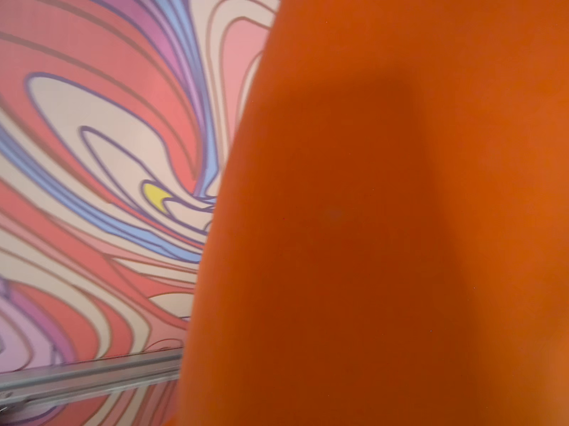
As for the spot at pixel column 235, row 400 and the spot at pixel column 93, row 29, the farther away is the spot at pixel column 93, row 29.
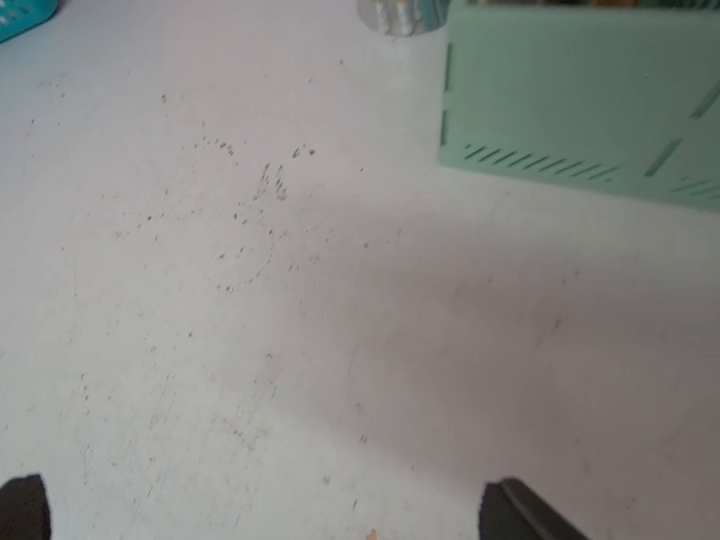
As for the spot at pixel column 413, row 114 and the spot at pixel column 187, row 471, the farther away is the spot at pixel column 413, row 114.
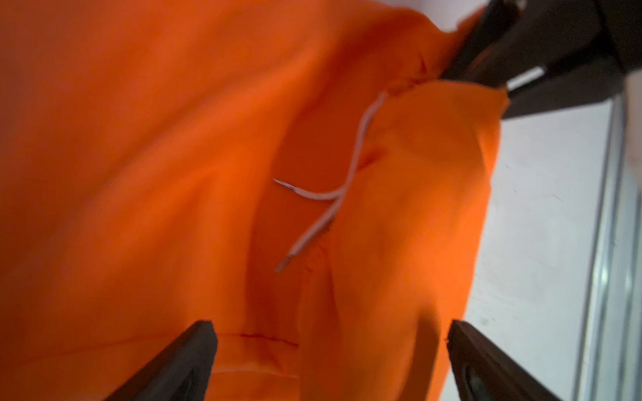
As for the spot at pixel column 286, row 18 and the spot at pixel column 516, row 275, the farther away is the spot at pixel column 516, row 275.
